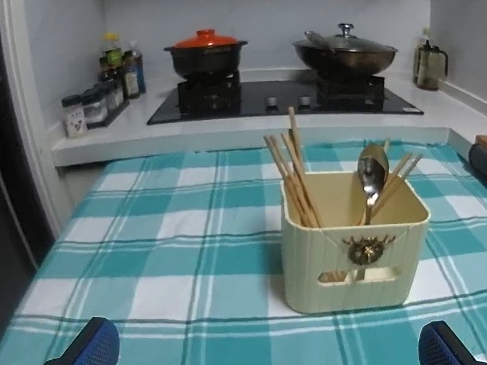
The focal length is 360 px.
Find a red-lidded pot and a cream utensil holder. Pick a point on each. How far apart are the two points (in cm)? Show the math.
Red-lidded pot: at (210, 54), depth ≈ 92.2 cm
Cream utensil holder: at (387, 248), depth ≈ 36.8 cm
Gap in the image plane ≈ 57.3 cm
Depth gap = 92.2 - 36.8 = 55.4 cm
Straight-line distance = √(gap in the image plane² + depth gap²) = √(57.3² + 55.4²) = 79.7 cm
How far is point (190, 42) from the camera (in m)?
0.936
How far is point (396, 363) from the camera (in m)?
0.349
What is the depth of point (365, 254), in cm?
36.6
